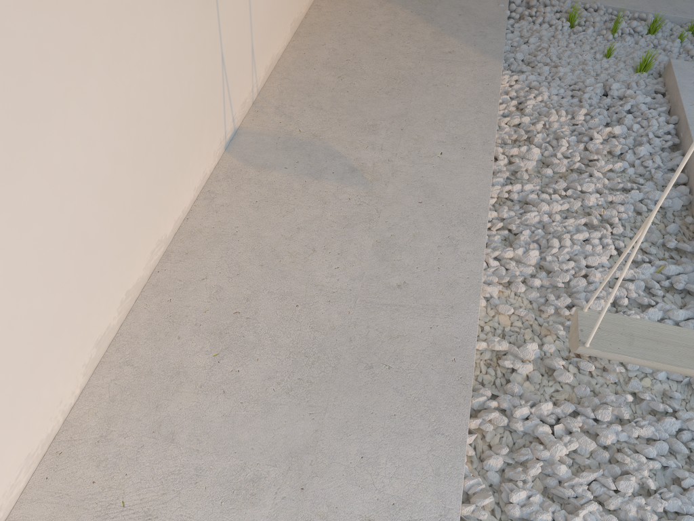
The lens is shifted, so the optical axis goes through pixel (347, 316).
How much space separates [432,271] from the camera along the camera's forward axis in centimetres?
207

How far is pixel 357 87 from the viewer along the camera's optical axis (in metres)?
2.80

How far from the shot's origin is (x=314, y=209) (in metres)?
2.23

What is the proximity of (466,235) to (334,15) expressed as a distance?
1.79 m

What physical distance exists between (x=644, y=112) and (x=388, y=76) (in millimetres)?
1216

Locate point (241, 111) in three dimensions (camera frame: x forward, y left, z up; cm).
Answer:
(253, 45, 87)

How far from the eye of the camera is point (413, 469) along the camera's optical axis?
5.22 feet

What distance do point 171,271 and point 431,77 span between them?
66.3 inches

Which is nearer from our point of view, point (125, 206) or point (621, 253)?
point (125, 206)

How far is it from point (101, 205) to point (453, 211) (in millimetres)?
1263

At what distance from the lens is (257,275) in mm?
2002

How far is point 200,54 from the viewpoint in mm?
2008

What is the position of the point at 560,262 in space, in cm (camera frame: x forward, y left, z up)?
(218, -78, 20)

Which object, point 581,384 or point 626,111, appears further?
point 626,111

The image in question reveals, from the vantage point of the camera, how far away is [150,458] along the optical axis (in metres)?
1.56

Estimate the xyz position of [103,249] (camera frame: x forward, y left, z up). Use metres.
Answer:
(1.64, 0.67, 0.19)

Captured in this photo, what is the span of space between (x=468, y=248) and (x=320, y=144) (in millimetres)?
802

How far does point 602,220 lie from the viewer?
238cm

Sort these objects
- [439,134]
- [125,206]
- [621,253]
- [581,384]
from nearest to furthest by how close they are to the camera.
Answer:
[125,206]
[581,384]
[621,253]
[439,134]

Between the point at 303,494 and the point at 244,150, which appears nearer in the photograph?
the point at 303,494

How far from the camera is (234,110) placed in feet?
8.03

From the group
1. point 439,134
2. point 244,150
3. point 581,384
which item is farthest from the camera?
point 439,134

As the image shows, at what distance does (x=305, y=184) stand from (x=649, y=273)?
1315mm
